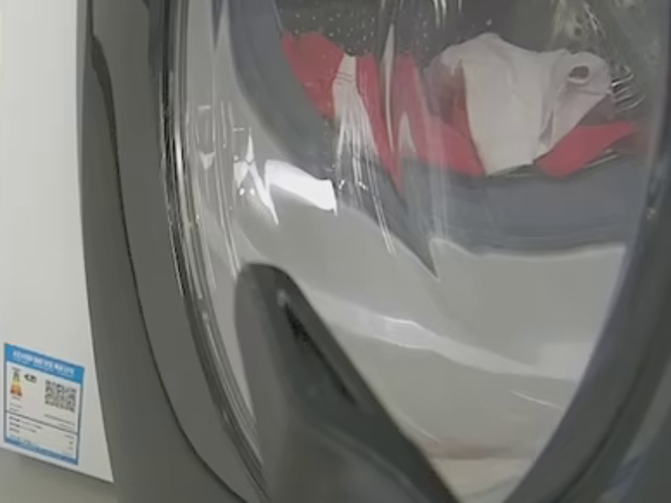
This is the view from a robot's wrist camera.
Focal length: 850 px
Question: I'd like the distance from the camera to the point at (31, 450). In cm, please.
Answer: Approximately 64.4 centimetres.

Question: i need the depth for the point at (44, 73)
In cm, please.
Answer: Approximately 46.3 centimetres.

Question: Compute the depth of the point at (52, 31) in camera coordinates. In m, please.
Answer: Approximately 0.446 metres.

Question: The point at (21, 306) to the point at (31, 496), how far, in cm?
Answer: Approximately 16.9 centimetres.

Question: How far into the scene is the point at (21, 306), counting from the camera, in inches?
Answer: Approximately 22.4 inches.

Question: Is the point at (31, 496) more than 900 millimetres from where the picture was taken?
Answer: No.

